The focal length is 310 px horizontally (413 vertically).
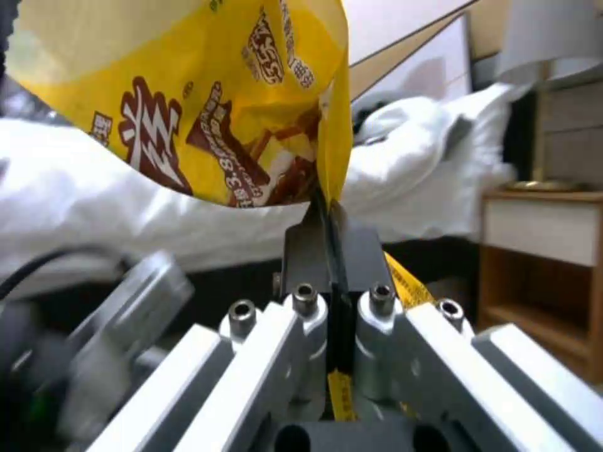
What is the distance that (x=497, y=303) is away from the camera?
124.4 cm

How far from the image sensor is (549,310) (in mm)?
1167

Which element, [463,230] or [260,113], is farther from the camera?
[463,230]

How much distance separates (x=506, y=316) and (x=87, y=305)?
133.1 centimetres

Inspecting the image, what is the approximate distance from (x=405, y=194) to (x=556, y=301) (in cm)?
76.6

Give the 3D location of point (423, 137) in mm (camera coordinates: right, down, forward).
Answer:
(408, -222, 1029)

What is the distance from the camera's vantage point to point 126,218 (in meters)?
0.613

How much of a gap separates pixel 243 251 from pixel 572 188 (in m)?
1.110

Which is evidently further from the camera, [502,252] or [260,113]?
[502,252]

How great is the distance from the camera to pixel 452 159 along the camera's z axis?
46.16 inches

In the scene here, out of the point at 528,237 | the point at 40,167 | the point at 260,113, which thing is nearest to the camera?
the point at 260,113

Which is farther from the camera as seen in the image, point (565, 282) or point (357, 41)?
point (357, 41)

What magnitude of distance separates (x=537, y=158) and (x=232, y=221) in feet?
3.702

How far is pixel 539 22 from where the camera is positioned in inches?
39.59

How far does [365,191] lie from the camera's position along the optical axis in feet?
2.887

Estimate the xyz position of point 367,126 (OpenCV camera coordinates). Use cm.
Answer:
(26.4, -30.1, 124.1)

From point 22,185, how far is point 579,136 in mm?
1656

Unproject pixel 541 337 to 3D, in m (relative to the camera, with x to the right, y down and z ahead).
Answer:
(0.799, 0.280, 1.011)

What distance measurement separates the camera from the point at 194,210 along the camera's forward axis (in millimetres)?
673

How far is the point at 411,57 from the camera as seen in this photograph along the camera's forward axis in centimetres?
173.6

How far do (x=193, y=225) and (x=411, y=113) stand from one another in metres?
0.845

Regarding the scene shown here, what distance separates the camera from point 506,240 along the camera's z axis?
1095 mm

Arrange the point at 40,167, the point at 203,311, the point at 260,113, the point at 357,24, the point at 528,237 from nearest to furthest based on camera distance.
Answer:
the point at 260,113
the point at 40,167
the point at 203,311
the point at 528,237
the point at 357,24
